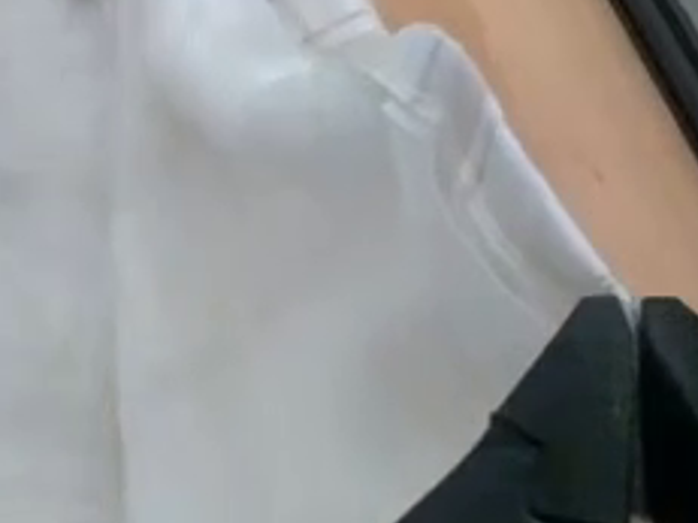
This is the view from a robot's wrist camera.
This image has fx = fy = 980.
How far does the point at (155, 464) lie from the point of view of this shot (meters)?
Looks like 0.289 meters.
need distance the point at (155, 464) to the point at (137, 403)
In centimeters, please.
Looks like 1.9 centimeters.
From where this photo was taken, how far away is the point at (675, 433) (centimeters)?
Depth: 8.2 centimeters.
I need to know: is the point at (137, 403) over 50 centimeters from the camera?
no
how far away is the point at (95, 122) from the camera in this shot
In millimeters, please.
About 353 millimeters from the camera.
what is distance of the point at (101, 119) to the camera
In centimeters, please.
Roughly 35.3 centimeters.
